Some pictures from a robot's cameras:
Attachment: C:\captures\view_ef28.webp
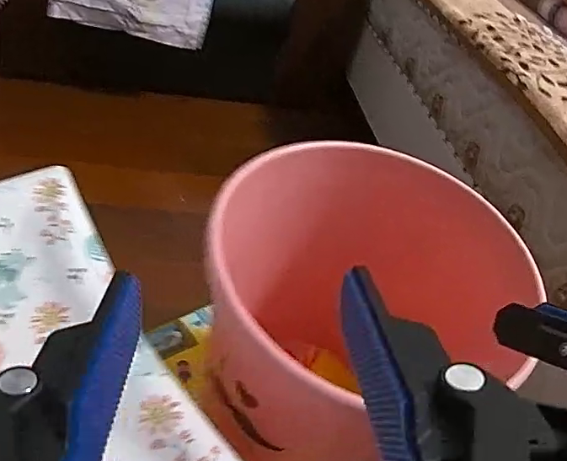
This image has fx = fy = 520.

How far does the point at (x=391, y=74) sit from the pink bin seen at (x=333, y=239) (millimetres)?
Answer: 791 mm.
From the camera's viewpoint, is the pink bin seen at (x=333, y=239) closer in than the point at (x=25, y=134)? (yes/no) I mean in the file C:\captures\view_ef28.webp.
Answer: Yes.
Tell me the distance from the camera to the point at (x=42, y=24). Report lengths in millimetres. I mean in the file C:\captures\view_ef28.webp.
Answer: 1110 mm.
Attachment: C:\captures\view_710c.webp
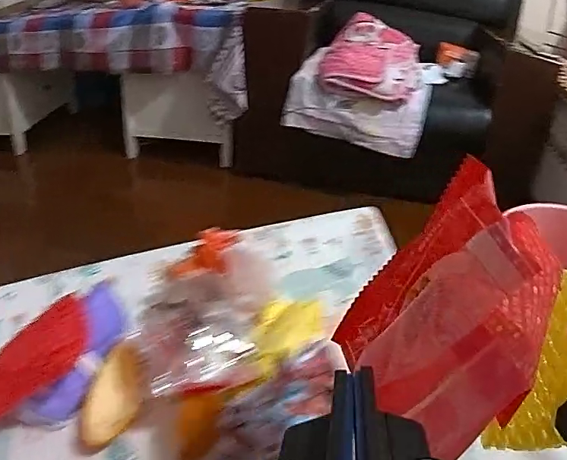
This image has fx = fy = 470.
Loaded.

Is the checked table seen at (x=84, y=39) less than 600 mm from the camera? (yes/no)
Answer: No.
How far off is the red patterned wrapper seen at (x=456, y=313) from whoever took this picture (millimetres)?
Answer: 127 mm.
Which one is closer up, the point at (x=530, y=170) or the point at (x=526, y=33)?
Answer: The point at (x=530, y=170).
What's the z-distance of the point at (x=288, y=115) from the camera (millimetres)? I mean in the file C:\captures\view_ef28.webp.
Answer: 1371 mm.
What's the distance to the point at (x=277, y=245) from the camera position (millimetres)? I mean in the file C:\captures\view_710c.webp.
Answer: 386 mm.
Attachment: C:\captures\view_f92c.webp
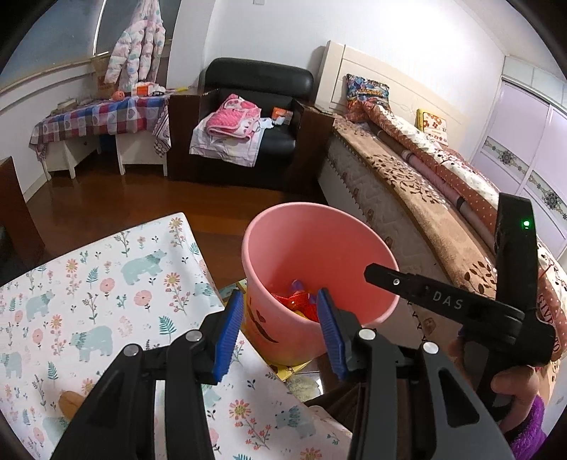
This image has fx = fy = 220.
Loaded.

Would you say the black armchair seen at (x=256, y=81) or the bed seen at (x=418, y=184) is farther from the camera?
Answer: The black armchair.
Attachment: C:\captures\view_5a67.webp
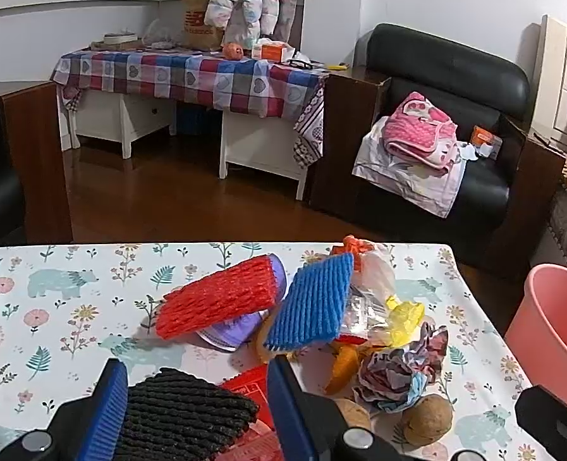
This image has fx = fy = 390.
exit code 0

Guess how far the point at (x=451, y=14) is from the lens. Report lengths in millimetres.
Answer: 1620 mm.
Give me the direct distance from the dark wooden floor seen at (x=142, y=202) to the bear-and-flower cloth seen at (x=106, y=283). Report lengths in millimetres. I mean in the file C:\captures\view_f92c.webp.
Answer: 1047 mm.
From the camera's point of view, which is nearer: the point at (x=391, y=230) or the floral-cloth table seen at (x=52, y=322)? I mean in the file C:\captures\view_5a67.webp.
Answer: The floral-cloth table seen at (x=52, y=322).
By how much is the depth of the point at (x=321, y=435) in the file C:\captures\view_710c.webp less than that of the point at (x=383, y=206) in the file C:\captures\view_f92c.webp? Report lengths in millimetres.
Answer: 617 mm.
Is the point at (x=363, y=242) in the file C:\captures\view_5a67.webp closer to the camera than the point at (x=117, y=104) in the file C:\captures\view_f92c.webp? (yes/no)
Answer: Yes.
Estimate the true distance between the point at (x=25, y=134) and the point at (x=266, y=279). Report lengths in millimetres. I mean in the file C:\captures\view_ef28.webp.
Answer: 909 mm.
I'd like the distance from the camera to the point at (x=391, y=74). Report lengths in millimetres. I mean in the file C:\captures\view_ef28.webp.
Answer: 1119 mm.
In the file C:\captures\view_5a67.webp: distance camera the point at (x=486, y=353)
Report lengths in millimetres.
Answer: 330 mm.
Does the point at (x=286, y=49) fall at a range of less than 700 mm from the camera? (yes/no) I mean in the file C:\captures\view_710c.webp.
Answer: No.
